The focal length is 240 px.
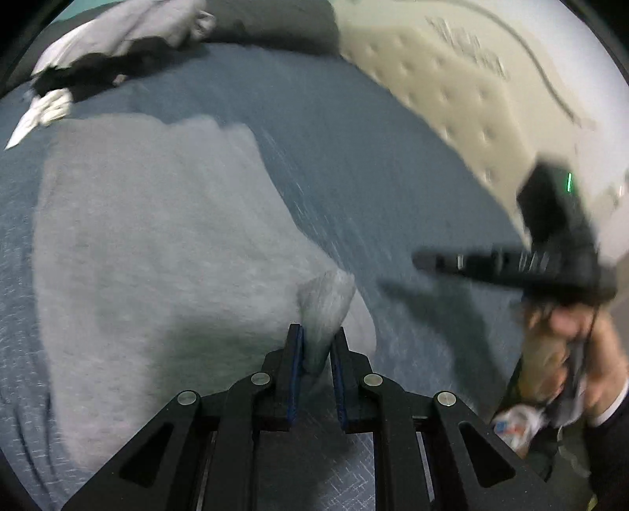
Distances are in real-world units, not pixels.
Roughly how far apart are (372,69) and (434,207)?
79.3 centimetres

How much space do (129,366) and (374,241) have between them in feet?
0.87

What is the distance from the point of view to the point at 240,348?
0.15 metres

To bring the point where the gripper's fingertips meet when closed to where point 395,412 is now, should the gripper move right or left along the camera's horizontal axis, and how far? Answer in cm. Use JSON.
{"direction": "right", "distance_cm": 2.5}

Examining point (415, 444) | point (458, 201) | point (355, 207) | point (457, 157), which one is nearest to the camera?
point (415, 444)

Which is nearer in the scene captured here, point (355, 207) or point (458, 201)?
point (355, 207)

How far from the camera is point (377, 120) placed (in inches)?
19.43

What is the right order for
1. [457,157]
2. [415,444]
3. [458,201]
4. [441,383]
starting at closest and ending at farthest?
[415,444], [441,383], [458,201], [457,157]

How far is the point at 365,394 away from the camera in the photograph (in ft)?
0.25

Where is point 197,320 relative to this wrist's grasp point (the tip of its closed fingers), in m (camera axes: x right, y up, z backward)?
(-0.080, 0.001, -0.020)

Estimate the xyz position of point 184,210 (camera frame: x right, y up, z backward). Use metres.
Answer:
(-0.112, 0.053, -0.183)

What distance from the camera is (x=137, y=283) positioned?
0.14m

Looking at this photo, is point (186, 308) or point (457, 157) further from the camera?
point (457, 157)

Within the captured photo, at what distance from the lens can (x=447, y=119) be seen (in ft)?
2.02

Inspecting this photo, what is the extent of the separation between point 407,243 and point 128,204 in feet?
1.02

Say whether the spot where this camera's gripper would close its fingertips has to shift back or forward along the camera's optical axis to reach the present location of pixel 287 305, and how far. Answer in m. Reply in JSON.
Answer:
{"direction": "forward", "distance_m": 0.052}

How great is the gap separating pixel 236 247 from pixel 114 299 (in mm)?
107

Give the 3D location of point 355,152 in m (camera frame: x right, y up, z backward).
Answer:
(0.065, 0.195, -0.363)

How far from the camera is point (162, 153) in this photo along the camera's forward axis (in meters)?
0.20

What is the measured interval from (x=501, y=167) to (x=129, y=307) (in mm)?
898

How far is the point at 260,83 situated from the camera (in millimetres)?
376

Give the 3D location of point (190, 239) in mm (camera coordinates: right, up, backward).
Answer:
(-100, 25, -175)

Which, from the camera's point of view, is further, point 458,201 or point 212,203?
point 458,201

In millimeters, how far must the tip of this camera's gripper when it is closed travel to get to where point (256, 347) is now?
52

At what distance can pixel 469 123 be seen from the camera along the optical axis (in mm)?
564

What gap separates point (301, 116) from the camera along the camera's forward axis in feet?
1.17

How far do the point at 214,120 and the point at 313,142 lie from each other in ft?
0.49
